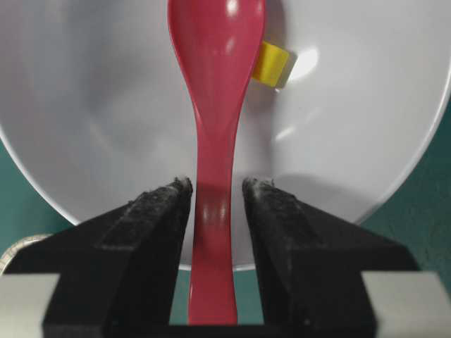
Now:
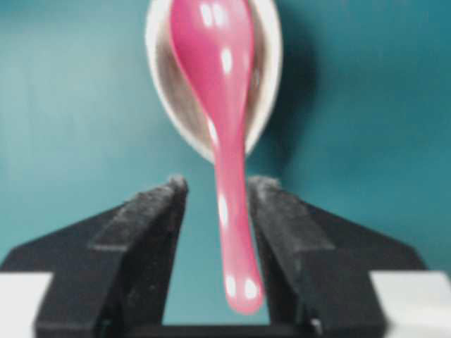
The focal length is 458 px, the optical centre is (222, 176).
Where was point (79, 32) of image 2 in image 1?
out of view
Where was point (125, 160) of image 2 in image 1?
out of view
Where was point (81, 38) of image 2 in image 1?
out of view
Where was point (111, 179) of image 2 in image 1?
out of view
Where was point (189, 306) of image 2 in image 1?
out of view
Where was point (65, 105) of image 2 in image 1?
out of view
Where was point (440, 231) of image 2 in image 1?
out of view
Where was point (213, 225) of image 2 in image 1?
out of view
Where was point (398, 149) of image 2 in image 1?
out of view
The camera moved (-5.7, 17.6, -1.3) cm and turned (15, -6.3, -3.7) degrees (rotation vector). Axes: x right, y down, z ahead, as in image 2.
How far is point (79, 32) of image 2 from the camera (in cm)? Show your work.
Match in image 1: out of view, so can't triangulate
Estimated depth ≈ 26.8 cm
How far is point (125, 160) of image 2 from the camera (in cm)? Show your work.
Match in image 1: out of view, so can't triangulate
Estimated depth ≈ 26.5 cm
